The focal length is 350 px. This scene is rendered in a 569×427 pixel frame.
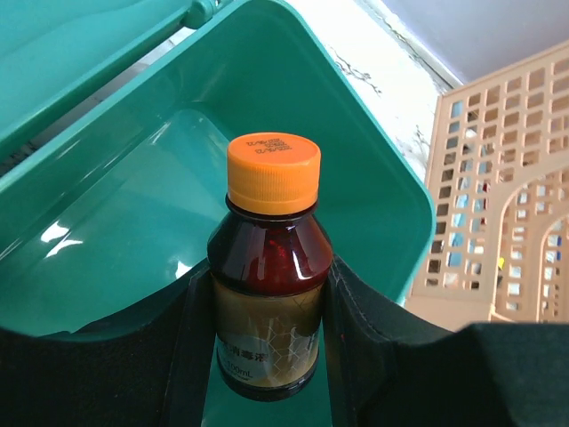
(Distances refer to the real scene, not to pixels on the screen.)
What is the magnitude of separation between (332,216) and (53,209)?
0.176 m

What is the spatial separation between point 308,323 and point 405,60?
15.02 inches

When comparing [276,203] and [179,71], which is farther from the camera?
[179,71]

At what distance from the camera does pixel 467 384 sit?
0.036 metres

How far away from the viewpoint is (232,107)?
0.235 meters

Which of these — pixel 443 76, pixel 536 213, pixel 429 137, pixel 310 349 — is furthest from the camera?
pixel 443 76

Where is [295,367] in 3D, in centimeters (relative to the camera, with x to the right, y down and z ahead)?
(0.3, 5.3, 12.4)

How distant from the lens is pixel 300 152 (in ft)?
0.339

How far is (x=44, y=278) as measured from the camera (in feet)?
0.651

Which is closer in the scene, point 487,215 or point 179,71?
point 179,71

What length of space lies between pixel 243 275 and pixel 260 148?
0.039 metres

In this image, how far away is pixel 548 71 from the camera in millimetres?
323

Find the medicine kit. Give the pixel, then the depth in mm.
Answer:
[373,187], 214 mm

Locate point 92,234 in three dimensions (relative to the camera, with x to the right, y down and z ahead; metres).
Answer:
(-0.120, 0.010, 0.213)

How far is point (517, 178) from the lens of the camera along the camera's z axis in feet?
1.020

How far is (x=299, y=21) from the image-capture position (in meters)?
0.161

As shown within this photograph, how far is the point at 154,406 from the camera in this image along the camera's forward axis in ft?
0.227

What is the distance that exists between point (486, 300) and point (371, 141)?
0.193 m
